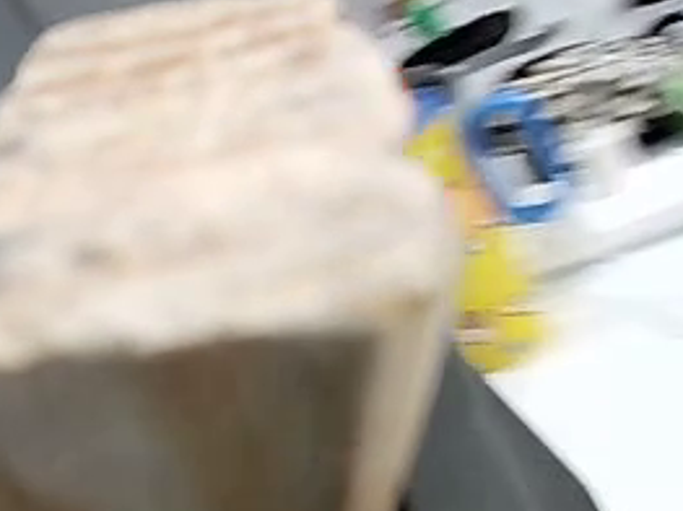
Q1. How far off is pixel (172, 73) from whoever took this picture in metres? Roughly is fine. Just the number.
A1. 0.07

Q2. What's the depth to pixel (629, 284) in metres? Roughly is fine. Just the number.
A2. 0.65

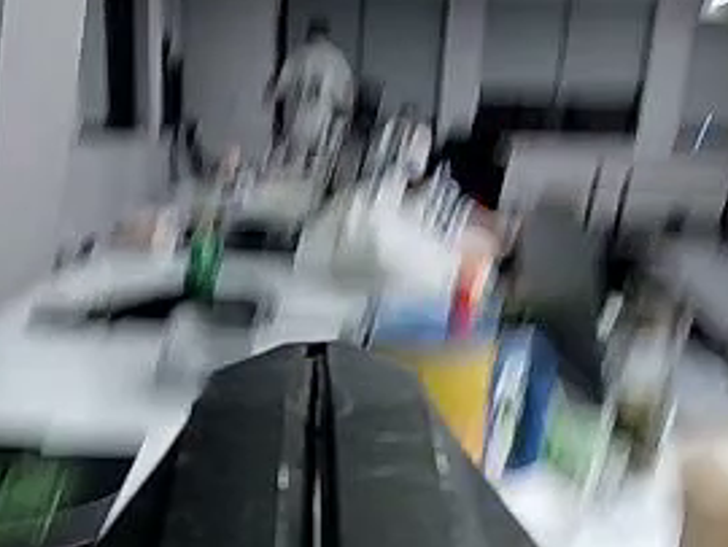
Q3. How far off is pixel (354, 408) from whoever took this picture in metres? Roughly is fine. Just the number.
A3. 0.08

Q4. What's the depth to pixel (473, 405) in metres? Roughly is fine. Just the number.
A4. 0.52

